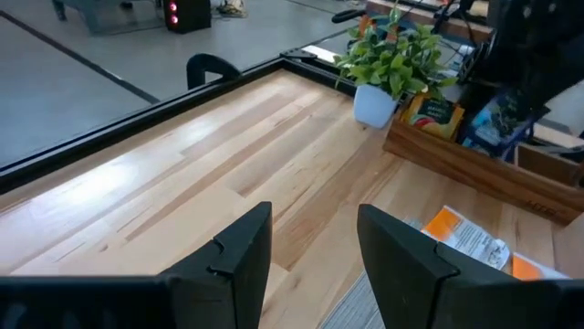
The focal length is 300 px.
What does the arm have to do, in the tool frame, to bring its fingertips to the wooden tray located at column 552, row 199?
Using the gripper's own axes, the move from the fingertips to the wooden tray located at column 552, row 199 is 0.304 m to the right, 0.104 m down and 0.226 m forward.

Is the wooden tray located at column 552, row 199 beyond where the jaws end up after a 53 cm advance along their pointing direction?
no

